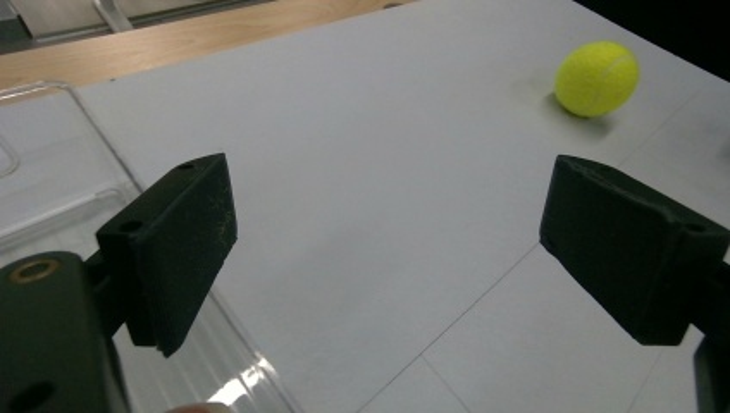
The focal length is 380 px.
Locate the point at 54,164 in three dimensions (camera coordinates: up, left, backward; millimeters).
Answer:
(27, 196, -233)

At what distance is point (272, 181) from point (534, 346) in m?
0.189

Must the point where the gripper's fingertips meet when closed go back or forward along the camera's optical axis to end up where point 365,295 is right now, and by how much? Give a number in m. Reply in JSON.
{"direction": "forward", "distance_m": 0.104}

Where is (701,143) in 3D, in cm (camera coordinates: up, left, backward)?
(6.4, -33.9, -37.3)

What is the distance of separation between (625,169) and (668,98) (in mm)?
175

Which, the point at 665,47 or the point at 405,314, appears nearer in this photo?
the point at 405,314

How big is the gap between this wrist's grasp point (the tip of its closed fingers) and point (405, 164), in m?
0.178

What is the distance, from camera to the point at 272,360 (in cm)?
18.2

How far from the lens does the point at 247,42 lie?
1.291 ft

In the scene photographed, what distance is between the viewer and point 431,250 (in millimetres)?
238

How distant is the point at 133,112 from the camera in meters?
0.272

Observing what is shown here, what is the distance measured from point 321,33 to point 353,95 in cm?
10.5

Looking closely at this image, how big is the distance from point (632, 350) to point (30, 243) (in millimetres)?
347

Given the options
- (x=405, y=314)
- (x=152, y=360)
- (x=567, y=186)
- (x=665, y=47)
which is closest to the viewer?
(x=567, y=186)

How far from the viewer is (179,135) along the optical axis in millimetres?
265

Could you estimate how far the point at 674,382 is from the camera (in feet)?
0.694

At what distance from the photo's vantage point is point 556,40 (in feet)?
1.523

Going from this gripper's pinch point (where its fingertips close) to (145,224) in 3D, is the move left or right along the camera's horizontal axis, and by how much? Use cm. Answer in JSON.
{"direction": "left", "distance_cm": 4.4}

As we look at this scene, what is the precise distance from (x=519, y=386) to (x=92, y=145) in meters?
0.300

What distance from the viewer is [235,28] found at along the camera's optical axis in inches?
15.98

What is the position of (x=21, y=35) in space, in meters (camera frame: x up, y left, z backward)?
(0.616, 1.233, -1.336)

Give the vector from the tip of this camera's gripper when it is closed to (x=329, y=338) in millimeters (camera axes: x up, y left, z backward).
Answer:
(-73, 23, -85)

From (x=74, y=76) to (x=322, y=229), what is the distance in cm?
27.2

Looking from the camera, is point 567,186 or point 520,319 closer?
point 567,186

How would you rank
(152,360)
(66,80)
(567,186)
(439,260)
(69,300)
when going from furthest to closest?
(66,80)
(439,260)
(152,360)
(567,186)
(69,300)

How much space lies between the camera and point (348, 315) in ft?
0.663

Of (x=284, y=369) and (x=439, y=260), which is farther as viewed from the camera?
(x=439, y=260)
